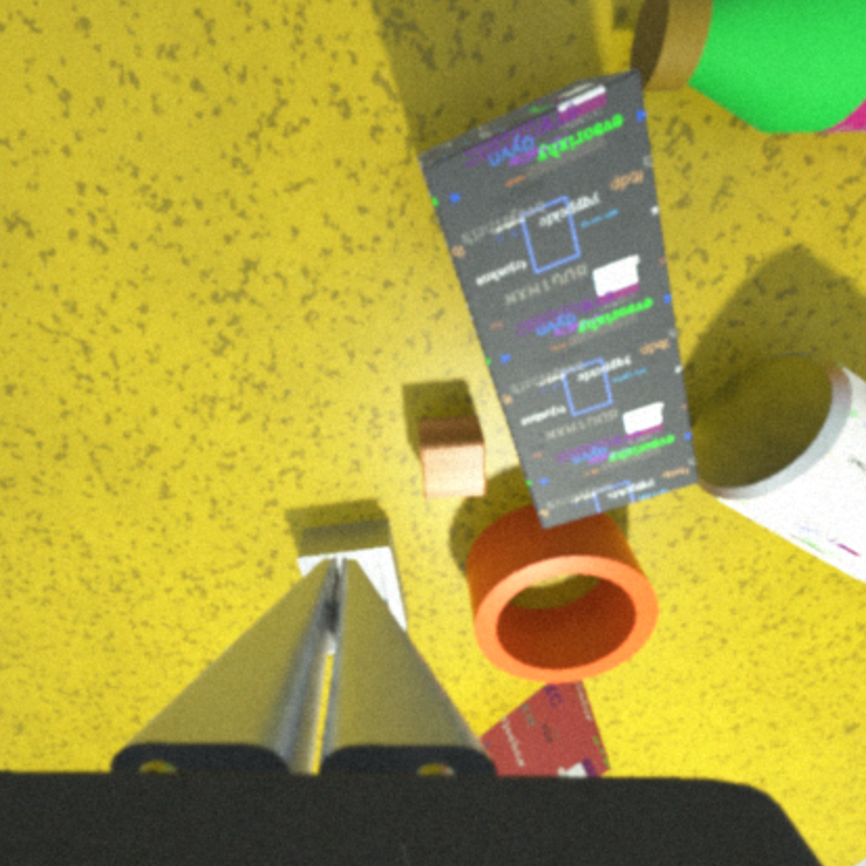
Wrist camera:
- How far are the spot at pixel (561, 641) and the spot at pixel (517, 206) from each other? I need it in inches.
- 10.2 inches
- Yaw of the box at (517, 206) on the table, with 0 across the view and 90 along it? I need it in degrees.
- 70 deg
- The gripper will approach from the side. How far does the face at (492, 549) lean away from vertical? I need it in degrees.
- 0 deg
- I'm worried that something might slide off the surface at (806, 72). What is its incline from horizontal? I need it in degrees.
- 37 deg
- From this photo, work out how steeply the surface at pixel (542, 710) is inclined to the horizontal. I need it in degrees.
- 74 deg
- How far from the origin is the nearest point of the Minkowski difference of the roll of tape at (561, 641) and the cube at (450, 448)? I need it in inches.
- 1.5 inches
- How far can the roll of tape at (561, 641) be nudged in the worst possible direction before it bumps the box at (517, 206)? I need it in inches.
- 1.4 inches
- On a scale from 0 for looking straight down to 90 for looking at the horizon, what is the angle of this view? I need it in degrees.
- 29 deg
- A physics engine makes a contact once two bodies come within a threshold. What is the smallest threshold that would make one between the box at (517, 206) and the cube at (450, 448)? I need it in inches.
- 0.5 inches
